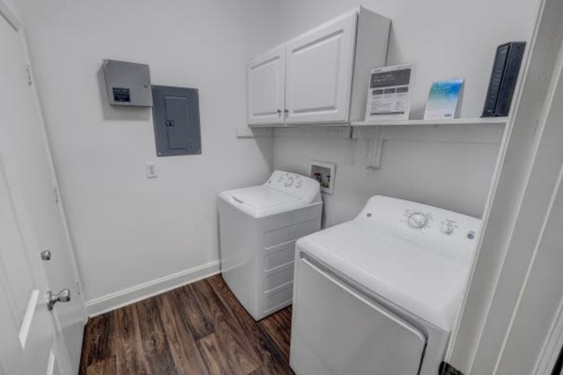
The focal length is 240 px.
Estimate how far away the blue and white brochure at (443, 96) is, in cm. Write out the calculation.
Edge pixels: (444, 80), (444, 119)
True size ≈ 17.7 cm
Size in the image = 119 - 80 = 39 px
Depth = focal length · true size / size in the image = 240 · 17.7 / 39 = 108.9 cm
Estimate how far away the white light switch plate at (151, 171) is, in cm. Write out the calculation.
Edge pixels: (151, 161), (151, 178)
True size ≈ 13.0 cm
Size in the image = 178 - 161 = 17 px
Depth = focal length · true size / size in the image = 240 · 13.0 / 17 = 183.5 cm
